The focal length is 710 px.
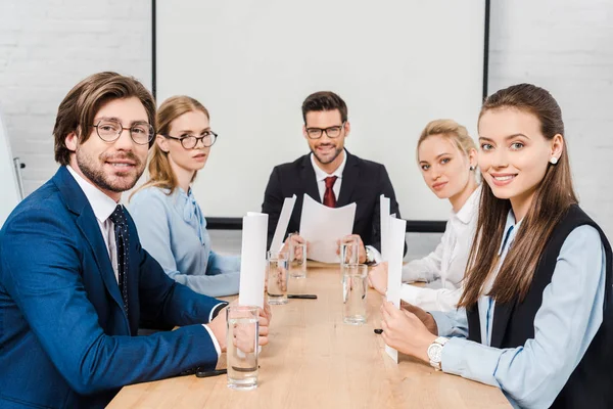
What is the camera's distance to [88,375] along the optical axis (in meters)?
1.33

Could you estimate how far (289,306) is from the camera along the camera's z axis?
2.18m

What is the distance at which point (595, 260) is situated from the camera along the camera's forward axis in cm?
143

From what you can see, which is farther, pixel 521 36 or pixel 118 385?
pixel 521 36

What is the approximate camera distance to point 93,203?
5.39 ft

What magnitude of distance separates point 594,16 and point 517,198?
8.73ft

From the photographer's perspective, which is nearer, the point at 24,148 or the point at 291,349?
the point at 291,349

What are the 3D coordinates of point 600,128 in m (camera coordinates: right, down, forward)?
(1.64, -0.42, 3.94)

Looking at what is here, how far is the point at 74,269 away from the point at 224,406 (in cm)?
42

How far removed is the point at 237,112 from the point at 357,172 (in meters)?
0.82

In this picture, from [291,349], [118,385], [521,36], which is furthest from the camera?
[521,36]

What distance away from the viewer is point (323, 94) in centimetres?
363

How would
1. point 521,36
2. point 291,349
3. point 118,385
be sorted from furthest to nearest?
point 521,36 → point 291,349 → point 118,385

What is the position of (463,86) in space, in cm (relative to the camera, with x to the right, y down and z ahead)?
(87, -66, 394)

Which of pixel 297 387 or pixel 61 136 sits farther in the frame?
pixel 61 136

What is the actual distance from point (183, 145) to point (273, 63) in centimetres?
143

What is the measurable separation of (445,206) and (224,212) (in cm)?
127

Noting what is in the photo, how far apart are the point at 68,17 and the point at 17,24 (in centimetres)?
29

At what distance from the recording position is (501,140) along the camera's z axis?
1.66 m

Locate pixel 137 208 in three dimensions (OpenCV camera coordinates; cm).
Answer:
(-59, 1, 247)

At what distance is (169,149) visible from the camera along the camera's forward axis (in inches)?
107

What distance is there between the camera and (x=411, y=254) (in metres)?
4.05

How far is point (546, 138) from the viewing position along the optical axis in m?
1.63
